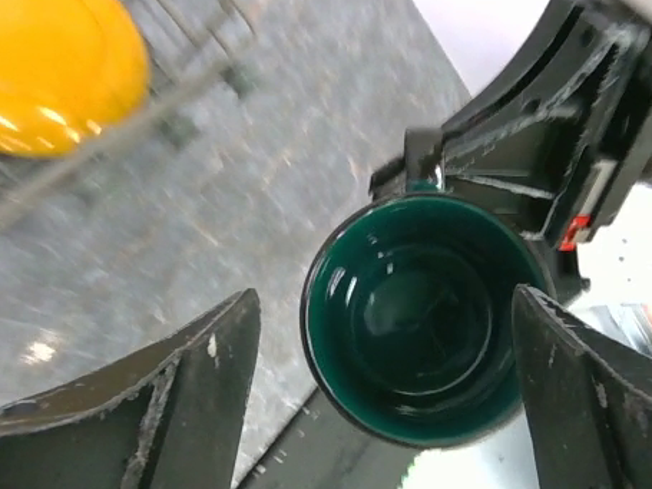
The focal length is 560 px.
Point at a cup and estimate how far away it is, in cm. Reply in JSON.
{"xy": [410, 284], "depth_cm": 23.3}
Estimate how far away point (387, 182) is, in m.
0.253
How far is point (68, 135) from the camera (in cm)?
33.8
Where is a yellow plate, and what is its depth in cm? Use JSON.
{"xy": [35, 52], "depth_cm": 33.2}
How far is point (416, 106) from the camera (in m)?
0.622
